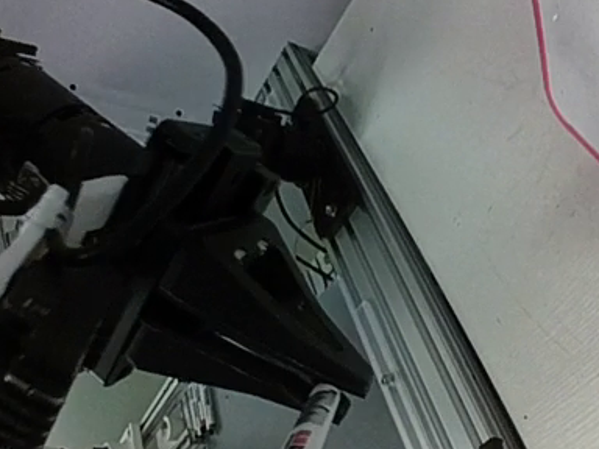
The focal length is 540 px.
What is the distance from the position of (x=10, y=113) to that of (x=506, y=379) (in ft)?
1.236

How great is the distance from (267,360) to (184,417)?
769mm

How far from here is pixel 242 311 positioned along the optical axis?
17.0 cm

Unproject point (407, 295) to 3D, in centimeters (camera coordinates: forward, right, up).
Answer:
(48.9, 10.0, -6.6)

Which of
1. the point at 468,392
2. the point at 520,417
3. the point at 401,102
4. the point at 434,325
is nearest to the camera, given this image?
the point at 520,417

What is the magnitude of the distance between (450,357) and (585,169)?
0.621 feet

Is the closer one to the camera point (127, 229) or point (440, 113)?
point (127, 229)

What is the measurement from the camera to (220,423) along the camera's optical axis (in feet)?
2.558

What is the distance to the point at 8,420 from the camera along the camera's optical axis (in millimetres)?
98

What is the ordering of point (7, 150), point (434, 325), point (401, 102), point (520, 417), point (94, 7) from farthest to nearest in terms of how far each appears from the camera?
point (94, 7), point (401, 102), point (434, 325), point (520, 417), point (7, 150)

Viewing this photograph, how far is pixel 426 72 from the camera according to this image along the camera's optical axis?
0.523 meters

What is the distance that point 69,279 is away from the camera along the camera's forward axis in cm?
11.8

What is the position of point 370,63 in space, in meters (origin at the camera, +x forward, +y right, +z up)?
(0.607, 0.082, 0.189)

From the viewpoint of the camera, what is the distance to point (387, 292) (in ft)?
1.660

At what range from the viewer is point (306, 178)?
0.626 m

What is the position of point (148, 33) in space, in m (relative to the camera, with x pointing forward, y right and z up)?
(0.658, -0.199, 0.249)

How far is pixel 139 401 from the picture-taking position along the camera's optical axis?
972 mm

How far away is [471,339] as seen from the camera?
423 millimetres

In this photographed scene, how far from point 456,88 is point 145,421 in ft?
2.770

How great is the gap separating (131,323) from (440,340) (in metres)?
0.329

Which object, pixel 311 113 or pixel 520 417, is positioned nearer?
pixel 520 417

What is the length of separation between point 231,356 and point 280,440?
1.670 feet

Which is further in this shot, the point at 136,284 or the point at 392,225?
the point at 392,225
